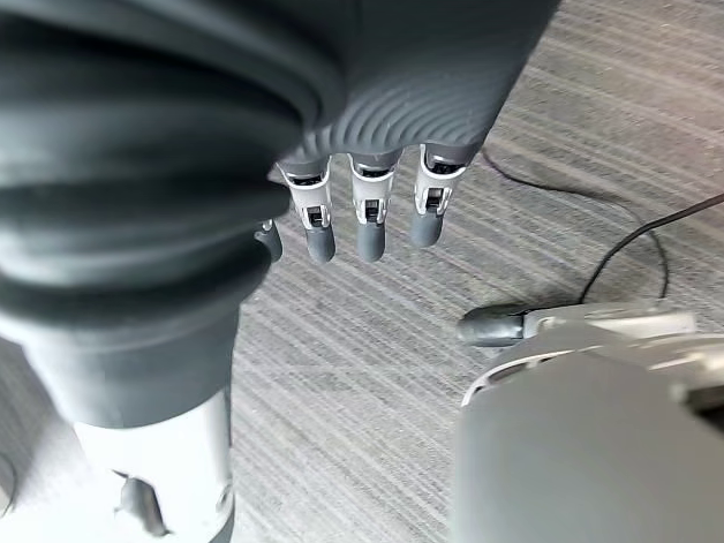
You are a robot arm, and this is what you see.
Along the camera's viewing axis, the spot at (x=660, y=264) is 0.524m out.
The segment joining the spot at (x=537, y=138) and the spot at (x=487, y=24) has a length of 0.607m.
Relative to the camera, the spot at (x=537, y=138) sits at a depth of 0.595m.
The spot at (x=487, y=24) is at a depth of 0.067m.
